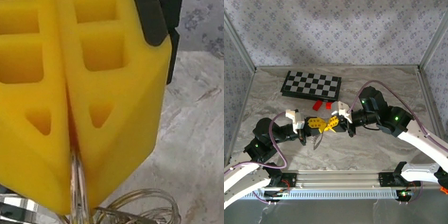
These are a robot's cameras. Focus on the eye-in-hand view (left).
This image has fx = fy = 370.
nearer to lens (the spot at pixel (165,99) / the spot at pixel (27,209))	The spot at pixel (27,209)
the spot at pixel (115,52) depth from viewpoint	8.7cm
the spot at pixel (111,92) ↔ the spot at pixel (27,209) distance	41.9cm
3D distance between the spot at pixel (102,176) and the spot at pixel (115,52)	3.0cm
camera-to-spot at pixel (102,176) distance	7.5cm
deeper of the spot at pixel (216,172) and the spot at pixel (111,92)	The spot at pixel (216,172)
camera depth of the spot at pixel (181,64)	67.4cm
point-to-point distance the spot at pixel (165,99)–the spot at pixel (181,64)	9.7cm
